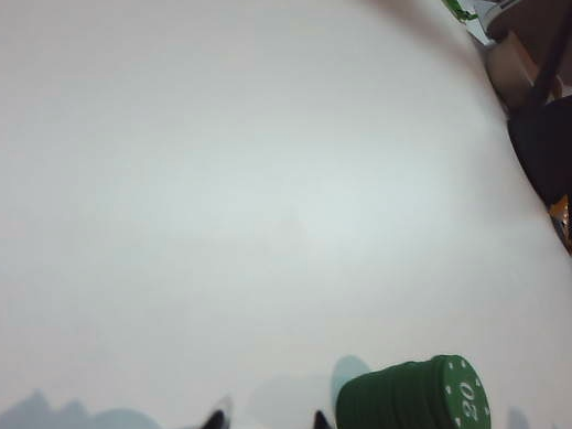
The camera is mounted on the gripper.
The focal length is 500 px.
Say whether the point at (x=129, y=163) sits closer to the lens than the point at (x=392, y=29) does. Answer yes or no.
Yes
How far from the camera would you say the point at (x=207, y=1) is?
About 0.28 meters
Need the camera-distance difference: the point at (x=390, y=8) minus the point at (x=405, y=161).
About 0.13 meters
